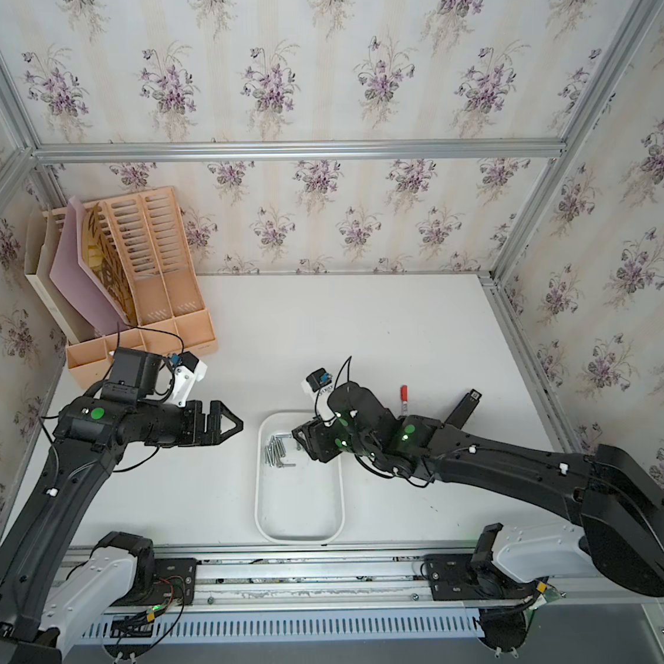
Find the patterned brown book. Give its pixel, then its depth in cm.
(102, 258), 99.4 cm
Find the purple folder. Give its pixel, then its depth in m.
(80, 290), 0.849 m
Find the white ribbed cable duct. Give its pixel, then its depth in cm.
(408, 625), 71.4 cm
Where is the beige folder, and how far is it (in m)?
(40, 252), 0.842 m
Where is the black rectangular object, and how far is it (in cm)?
(464, 408), 97.5 cm
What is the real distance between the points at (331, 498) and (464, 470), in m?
0.37
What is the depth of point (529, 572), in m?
0.62
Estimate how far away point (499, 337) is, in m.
1.10
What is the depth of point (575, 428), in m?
0.98
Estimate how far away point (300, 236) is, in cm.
117.8
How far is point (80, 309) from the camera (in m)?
0.90
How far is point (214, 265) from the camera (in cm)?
124.7
